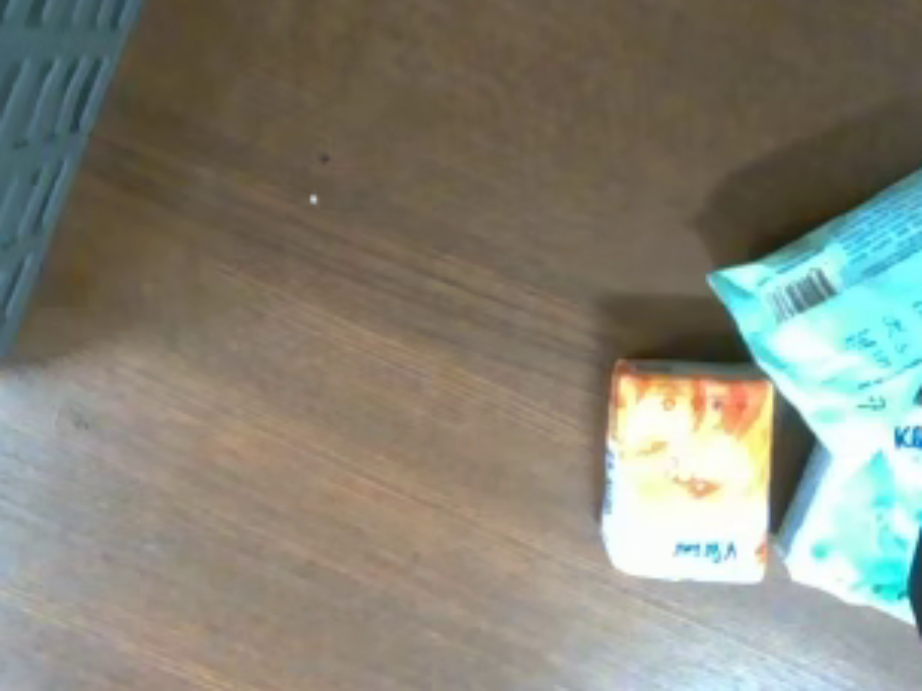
[request] Based on the image, is the orange box at [686, 503] more than 10 cm across? Yes or no?
[reply] no
[request] Determine whether the orange box at [686, 503] must move left or right to become horizontally centred in the image.
[reply] left
